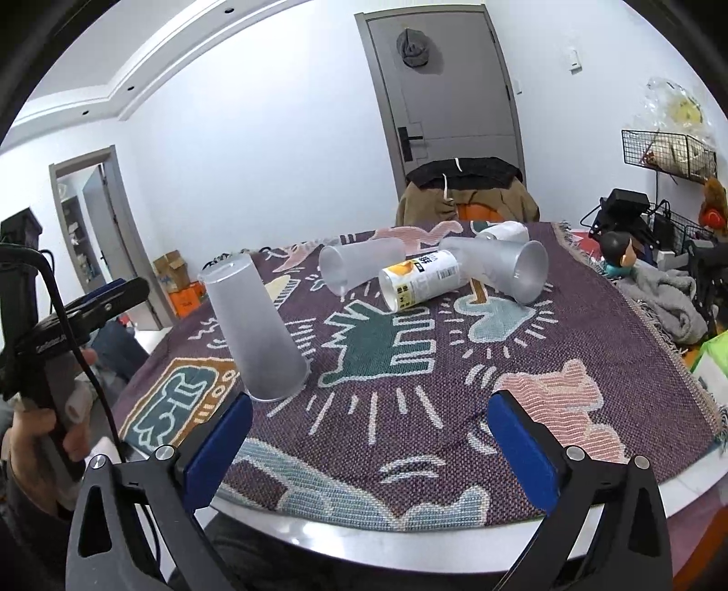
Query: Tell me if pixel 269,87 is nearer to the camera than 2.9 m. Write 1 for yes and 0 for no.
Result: 1
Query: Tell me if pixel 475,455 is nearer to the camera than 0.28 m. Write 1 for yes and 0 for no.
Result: 1
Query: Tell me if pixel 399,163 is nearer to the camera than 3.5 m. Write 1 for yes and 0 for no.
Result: 1
